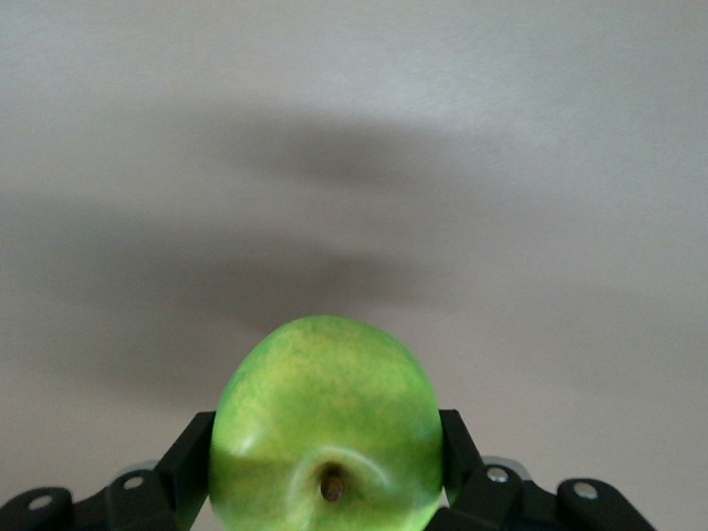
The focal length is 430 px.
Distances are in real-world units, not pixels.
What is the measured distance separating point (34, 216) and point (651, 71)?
42.5 centimetres

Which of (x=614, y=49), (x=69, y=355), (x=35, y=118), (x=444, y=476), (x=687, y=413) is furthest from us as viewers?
(x=69, y=355)

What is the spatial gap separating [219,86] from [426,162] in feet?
0.467

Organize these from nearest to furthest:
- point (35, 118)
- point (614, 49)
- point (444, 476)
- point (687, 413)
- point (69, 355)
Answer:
point (444, 476) < point (614, 49) < point (35, 118) < point (687, 413) < point (69, 355)

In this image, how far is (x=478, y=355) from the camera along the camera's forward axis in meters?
0.320

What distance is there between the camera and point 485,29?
253mm

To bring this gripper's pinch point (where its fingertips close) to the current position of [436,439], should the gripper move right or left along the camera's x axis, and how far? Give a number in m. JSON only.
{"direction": "right", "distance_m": 0.036}

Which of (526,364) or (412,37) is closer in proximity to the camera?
(412,37)

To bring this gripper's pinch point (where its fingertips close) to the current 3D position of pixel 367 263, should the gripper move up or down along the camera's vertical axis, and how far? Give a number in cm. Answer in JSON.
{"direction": "up", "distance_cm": 6.2}

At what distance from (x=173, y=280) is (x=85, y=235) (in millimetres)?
71

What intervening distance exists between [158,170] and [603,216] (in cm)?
30.3

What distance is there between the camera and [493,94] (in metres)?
0.264

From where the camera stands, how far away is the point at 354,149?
28.1 centimetres

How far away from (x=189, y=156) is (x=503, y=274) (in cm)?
23.1

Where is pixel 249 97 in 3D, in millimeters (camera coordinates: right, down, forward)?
(-69, -109, 276)

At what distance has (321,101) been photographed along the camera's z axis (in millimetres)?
273

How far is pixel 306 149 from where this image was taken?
0.929 ft

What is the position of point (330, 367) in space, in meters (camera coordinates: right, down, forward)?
(-0.008, 0.030, 0.129)

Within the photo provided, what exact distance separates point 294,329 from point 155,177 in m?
0.209

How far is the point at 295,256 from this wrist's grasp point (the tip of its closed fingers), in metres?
0.162

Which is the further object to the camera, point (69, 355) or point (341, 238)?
point (69, 355)

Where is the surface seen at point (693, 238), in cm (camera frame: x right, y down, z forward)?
(22.3, -1.9, 28.1)

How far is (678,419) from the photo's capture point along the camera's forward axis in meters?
0.324

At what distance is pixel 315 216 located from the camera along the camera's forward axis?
297 mm

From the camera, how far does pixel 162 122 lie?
0.285 meters

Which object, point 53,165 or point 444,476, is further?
point 53,165

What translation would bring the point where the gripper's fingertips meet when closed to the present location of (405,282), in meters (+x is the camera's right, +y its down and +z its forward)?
(0.046, -0.049, 0.143)
